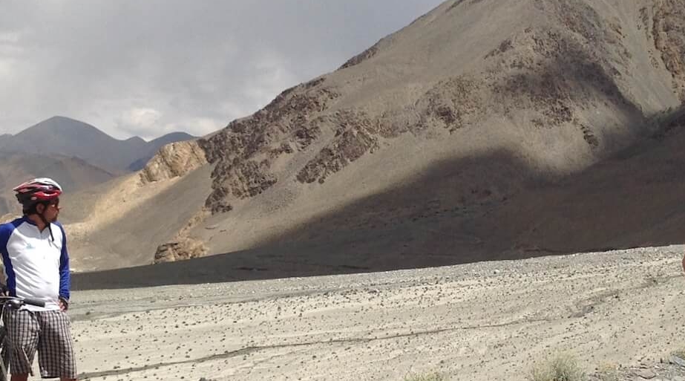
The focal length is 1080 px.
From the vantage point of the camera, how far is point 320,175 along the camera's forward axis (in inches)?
2893

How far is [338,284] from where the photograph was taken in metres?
30.9

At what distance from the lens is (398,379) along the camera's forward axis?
14751 millimetres

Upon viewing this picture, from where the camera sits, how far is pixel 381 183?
70089 millimetres

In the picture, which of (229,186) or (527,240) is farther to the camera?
(229,186)

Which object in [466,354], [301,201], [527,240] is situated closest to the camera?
[466,354]

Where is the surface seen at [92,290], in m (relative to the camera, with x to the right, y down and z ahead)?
(-8.15, 3.24, 35.08)

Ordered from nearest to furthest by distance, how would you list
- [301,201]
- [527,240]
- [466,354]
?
[466,354], [527,240], [301,201]

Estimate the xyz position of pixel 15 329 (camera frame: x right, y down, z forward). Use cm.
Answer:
(-223, 95, 734)

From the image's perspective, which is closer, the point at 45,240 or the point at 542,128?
the point at 45,240

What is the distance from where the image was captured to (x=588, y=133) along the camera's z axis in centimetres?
7628

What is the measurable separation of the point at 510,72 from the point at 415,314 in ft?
188

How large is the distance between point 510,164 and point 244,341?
54004 mm

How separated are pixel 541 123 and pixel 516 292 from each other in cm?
5170

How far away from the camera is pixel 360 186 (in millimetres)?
70491

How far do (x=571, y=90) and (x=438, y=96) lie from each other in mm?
9719

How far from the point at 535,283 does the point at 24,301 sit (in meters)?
20.9

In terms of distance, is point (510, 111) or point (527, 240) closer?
point (527, 240)

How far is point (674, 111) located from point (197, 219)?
35704 mm

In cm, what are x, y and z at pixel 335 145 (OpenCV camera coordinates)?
(-52, -308, 7501)

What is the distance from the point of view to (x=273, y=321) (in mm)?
21628

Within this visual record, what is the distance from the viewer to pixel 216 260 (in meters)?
52.0

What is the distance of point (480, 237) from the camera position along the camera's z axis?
58.9 meters
